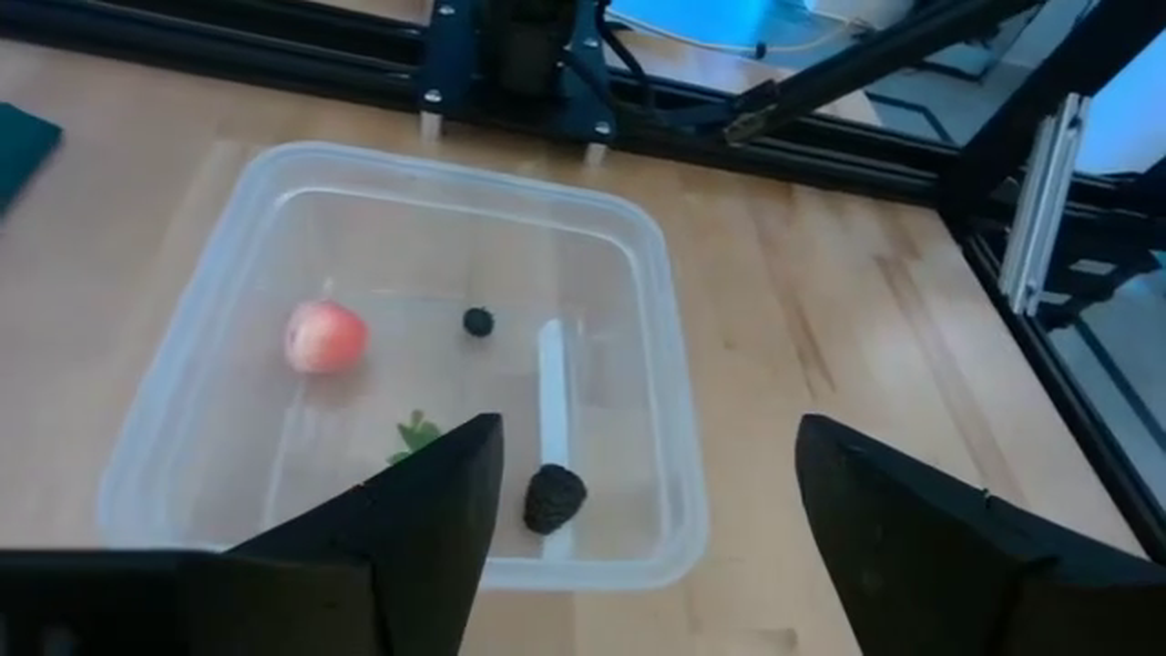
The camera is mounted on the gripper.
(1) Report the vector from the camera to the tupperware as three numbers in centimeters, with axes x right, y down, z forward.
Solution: (-11.6, 2.3, 17.7)
